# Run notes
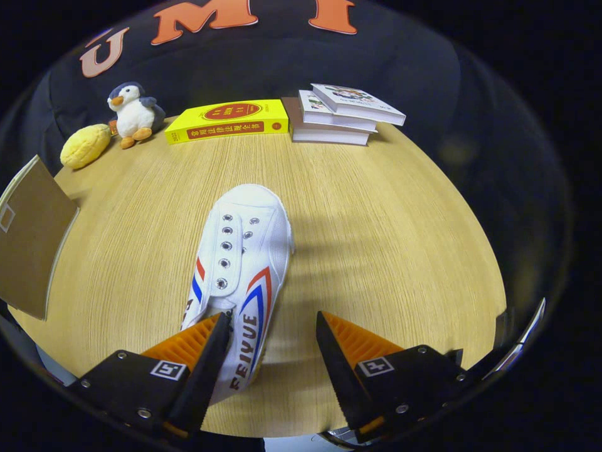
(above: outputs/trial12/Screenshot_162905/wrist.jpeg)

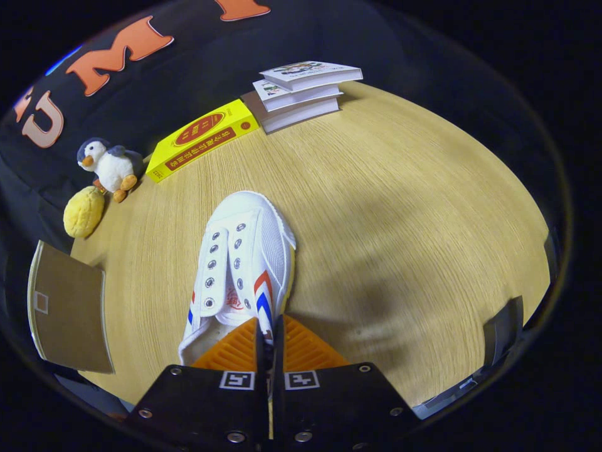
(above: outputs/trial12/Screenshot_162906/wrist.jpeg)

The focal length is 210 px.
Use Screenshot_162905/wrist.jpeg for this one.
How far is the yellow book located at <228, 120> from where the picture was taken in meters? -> 0.337
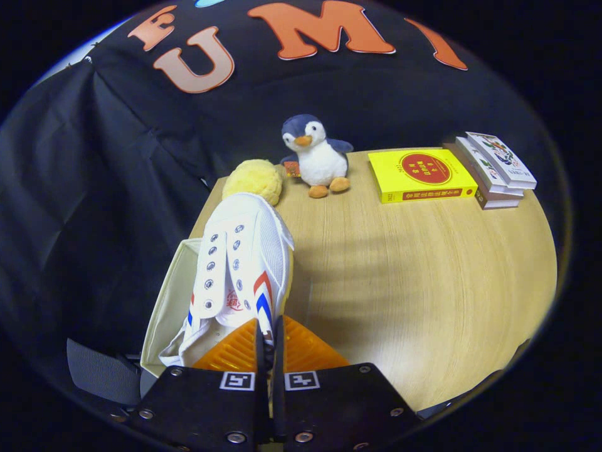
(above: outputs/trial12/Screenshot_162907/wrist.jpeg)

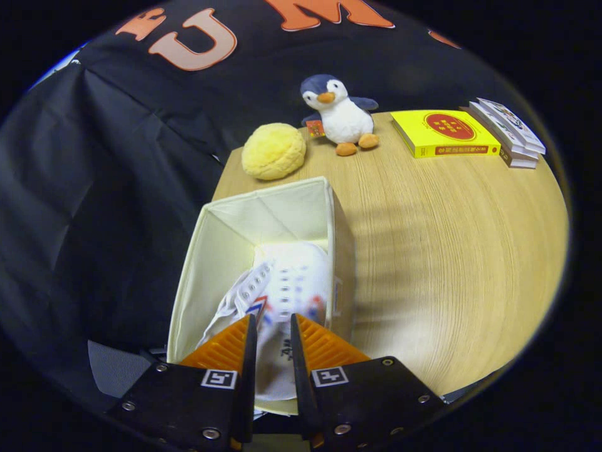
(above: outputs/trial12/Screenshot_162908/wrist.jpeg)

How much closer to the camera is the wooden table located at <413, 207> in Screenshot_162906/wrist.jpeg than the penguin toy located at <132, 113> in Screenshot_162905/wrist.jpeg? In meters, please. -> 0.082
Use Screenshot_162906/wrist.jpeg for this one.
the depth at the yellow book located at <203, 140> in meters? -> 0.334
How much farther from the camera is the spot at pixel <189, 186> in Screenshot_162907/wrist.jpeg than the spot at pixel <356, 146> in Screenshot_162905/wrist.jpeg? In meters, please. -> 0.504
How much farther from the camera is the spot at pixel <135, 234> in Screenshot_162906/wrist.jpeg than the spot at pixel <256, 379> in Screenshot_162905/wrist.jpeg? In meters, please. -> 0.161
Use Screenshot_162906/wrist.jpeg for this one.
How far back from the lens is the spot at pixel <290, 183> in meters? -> 0.266
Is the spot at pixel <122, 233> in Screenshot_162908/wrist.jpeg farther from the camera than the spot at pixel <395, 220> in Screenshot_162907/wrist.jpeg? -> Yes
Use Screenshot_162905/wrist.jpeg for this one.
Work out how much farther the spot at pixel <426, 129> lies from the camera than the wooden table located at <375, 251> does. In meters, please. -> 0.396
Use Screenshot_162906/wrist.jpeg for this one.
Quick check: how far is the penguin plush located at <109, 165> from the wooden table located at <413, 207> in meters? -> 0.624
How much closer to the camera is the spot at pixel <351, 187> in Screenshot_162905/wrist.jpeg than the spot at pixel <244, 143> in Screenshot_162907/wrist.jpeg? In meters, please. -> 0.459
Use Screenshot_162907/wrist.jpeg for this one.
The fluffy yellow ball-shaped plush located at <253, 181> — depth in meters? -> 0.470
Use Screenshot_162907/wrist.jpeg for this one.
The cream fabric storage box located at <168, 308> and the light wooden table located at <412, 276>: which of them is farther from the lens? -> light wooden table
